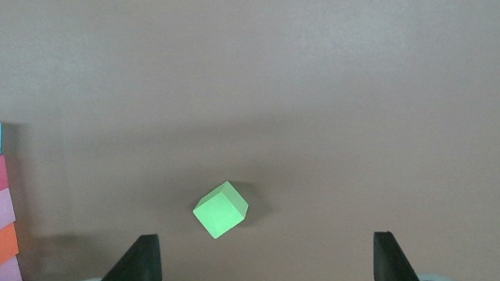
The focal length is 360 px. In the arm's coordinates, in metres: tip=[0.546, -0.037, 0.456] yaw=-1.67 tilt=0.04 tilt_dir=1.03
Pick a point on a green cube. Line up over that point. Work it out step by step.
Green cube: at (222, 209)
Spot straight below the gripper: (294, 114)
Gap right in the image ≈ -0.114 m
Gap up in the image ≈ -0.145 m
Image right, in the arm's axes = (cos(yaw), sin(yaw)) = (cos(-1.67), sin(-1.67)) = (-0.099, -0.995)
Image up, in the arm's axes = (-sin(yaw), cos(yaw)) = (0.995, -0.099)
Move = gap right · image right + gap up · image up = -0.114 · (-0.099, -0.995) + (-0.145) · (0.995, -0.099) = (-0.133, 0.128) m
Target = tip + move = (0.546, -0.037) + (-0.133, 0.128) = (0.413, 0.091) m
Distance to move = √((-0.133)² + 0.128²) = 0.185 m
Already lined up (within 0.02 m)? 0.185 ≥ 0.02, so no
